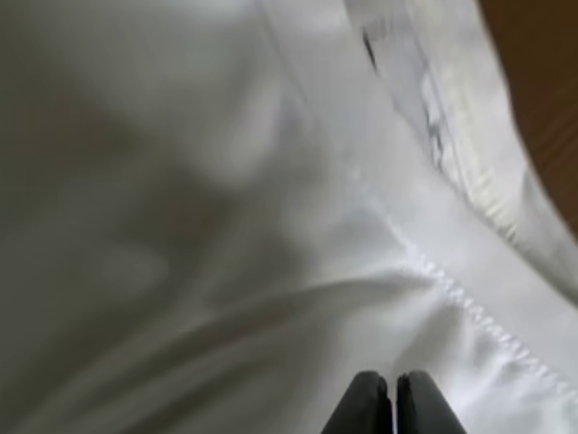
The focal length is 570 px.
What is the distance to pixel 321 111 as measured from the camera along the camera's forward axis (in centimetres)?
13.5

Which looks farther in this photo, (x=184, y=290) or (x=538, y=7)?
(x=538, y=7)

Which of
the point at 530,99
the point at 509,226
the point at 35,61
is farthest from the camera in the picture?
the point at 530,99

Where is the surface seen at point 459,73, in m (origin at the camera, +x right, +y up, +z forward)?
(0.046, 0.039, 0.147)

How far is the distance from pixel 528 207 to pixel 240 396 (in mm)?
94

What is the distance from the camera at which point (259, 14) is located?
5.12 inches

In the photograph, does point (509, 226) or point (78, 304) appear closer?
point (78, 304)

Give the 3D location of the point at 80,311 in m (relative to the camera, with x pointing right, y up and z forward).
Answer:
(-0.039, -0.018, 0.117)

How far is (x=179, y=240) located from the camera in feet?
0.407

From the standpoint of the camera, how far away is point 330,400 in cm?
13.8

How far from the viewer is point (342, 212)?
13.8 centimetres

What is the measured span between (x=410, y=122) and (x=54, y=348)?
0.303ft

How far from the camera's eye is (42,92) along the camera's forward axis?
11.5cm

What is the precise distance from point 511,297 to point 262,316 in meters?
0.073

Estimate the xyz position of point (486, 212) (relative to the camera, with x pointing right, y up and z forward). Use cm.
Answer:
(5.5, 0.1, 15.1)

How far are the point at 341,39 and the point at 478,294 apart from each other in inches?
3.05

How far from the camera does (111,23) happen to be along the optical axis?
12.0 centimetres

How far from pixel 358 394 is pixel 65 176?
0.232 feet

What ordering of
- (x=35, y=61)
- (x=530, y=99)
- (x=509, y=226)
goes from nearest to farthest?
(x=35, y=61) < (x=509, y=226) < (x=530, y=99)

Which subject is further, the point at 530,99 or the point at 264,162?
the point at 530,99

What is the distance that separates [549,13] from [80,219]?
0.173 metres

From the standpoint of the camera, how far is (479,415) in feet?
0.529

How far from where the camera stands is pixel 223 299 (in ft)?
0.420
